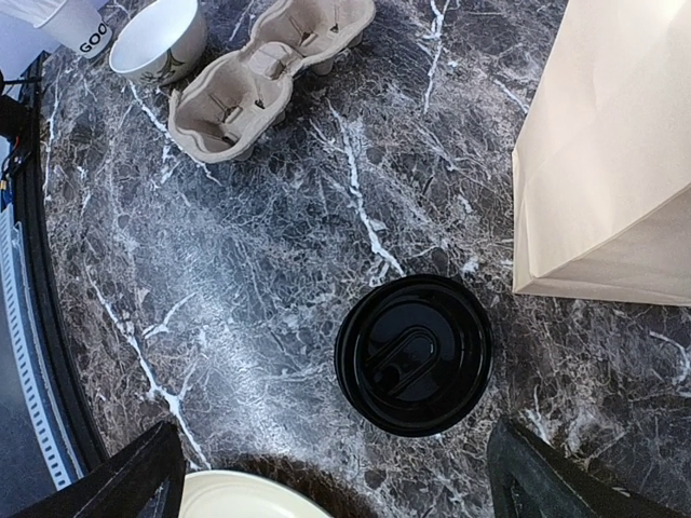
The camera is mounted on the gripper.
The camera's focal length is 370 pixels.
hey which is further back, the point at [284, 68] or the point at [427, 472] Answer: The point at [284, 68]
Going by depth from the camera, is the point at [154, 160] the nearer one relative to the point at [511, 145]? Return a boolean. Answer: False
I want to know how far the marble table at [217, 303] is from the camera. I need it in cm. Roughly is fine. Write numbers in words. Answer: Twenty-nine centimetres
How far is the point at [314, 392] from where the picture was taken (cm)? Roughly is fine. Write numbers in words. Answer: Twenty-six centimetres
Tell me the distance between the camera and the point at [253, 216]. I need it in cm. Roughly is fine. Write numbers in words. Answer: Thirty centimetres
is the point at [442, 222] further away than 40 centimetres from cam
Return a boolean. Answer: False
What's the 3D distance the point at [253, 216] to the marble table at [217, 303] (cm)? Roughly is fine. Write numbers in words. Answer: Eight centimetres
